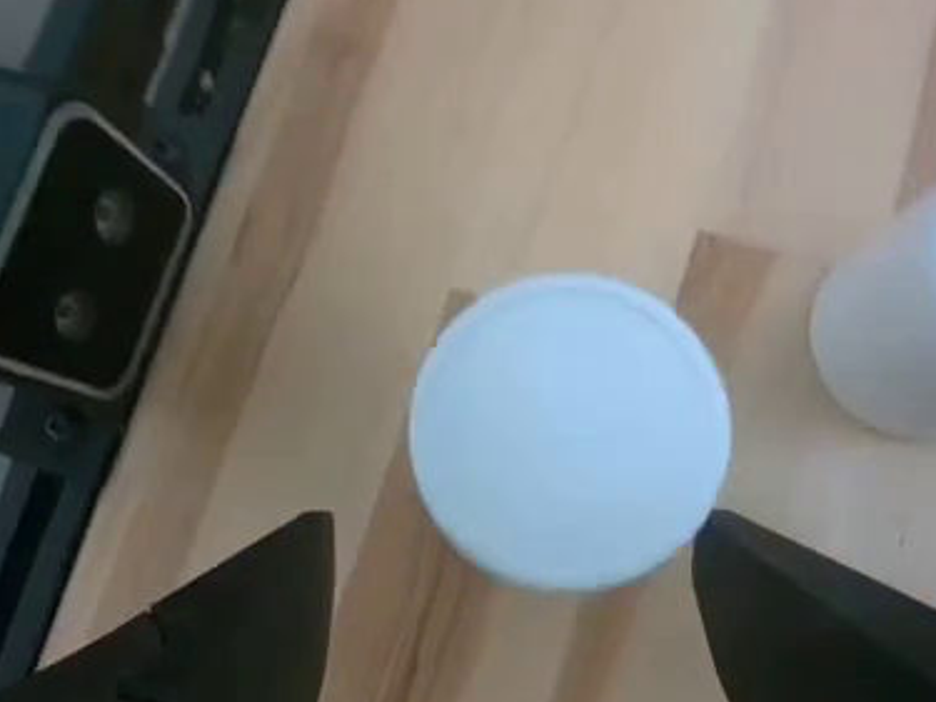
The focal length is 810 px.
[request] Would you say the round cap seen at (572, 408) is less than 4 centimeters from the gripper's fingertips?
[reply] Yep
